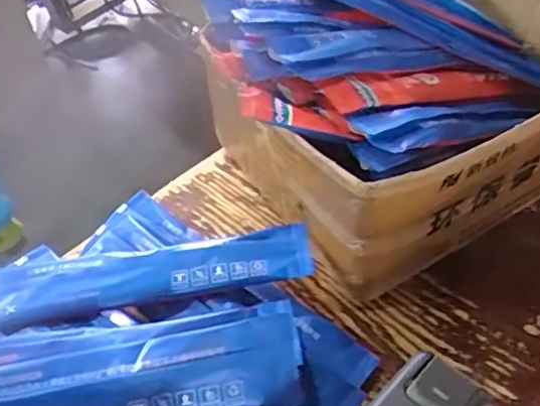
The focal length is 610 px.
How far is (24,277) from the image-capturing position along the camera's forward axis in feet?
1.74

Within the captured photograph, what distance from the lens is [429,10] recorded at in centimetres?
57.8

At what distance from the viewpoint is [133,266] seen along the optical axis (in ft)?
1.71

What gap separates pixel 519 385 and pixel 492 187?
0.15 metres

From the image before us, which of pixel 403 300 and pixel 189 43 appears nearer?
pixel 403 300

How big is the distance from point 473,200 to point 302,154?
149mm

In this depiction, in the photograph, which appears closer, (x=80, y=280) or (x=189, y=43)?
(x=80, y=280)

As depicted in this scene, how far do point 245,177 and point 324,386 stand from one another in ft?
0.79

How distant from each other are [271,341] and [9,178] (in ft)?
6.17

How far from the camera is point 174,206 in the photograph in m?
0.61

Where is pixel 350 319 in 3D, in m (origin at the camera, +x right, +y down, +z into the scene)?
(0.068, 0.097, 0.517)

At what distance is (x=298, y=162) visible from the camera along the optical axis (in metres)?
0.48

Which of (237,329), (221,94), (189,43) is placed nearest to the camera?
(237,329)

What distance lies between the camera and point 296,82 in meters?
0.50

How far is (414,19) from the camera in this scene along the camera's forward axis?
57.8cm

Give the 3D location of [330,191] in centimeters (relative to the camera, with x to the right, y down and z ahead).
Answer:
(4.5, -0.8, 45.7)

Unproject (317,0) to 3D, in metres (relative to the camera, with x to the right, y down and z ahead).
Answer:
(0.046, -0.197, 0.584)

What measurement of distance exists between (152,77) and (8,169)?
0.57 m

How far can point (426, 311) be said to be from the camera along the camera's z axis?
1.701 ft

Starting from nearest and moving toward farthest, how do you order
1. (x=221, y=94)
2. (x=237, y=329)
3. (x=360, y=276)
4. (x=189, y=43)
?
1. (x=237, y=329)
2. (x=360, y=276)
3. (x=221, y=94)
4. (x=189, y=43)

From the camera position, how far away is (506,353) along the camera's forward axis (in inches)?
19.15

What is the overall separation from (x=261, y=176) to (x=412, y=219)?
0.17m

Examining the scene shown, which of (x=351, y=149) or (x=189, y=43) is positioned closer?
(x=351, y=149)
